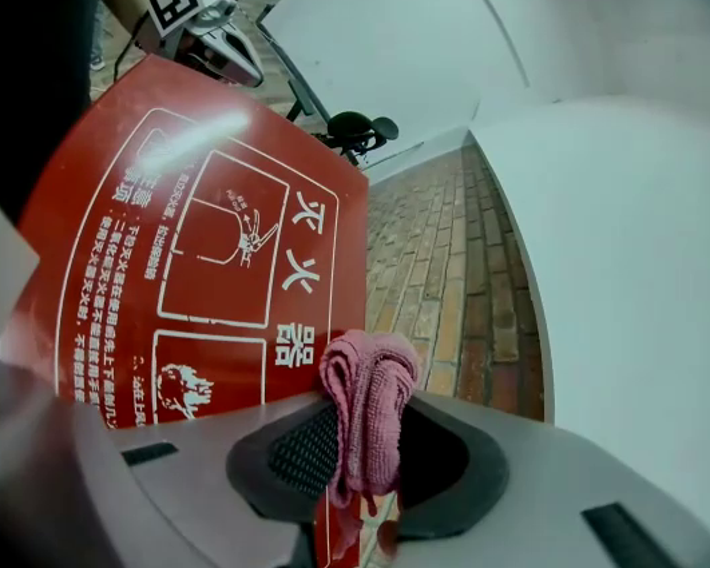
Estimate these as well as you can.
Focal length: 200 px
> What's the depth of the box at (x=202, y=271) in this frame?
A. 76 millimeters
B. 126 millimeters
A.
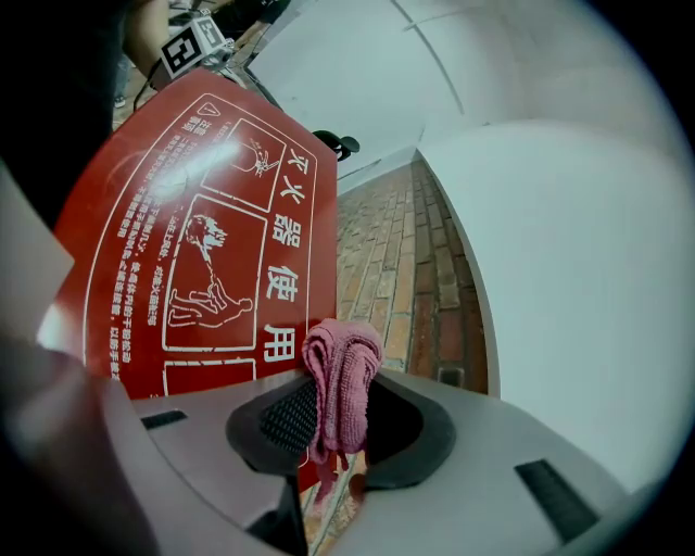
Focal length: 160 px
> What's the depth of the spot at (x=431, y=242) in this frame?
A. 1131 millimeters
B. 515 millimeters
B.
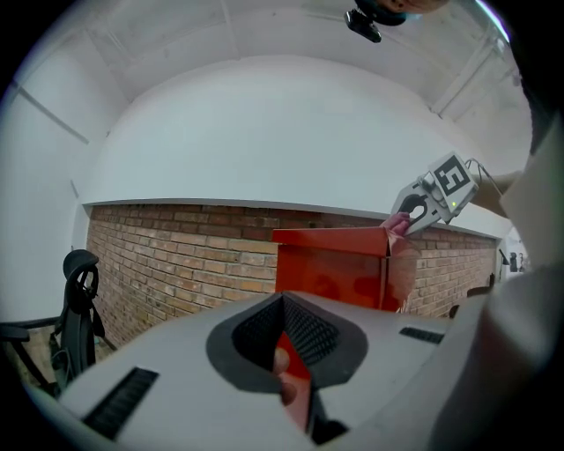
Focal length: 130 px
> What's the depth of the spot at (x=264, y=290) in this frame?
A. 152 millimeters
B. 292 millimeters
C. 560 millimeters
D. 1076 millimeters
C.
